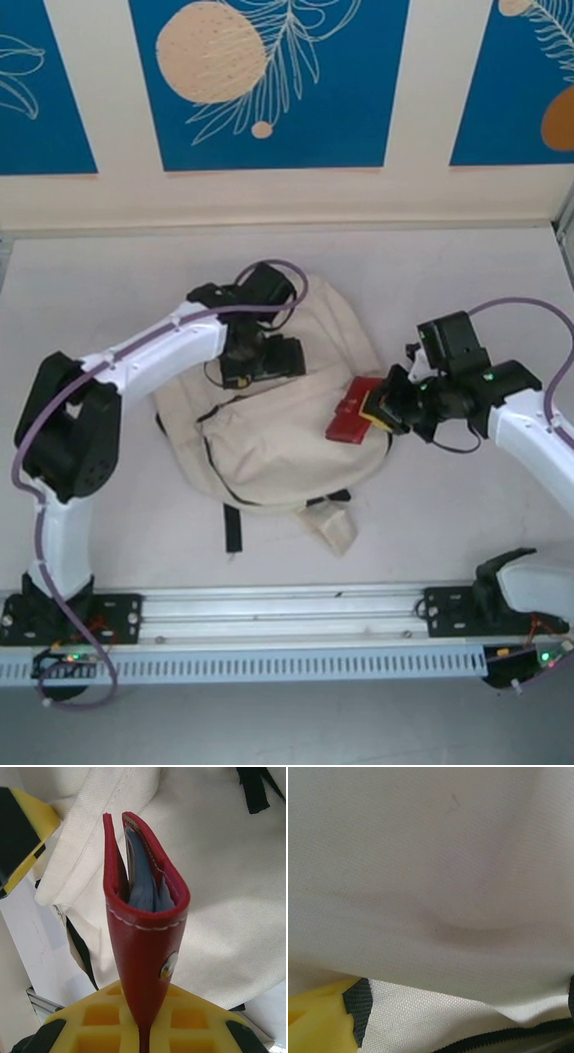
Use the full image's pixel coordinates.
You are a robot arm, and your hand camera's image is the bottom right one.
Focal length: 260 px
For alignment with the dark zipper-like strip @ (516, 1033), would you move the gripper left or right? right
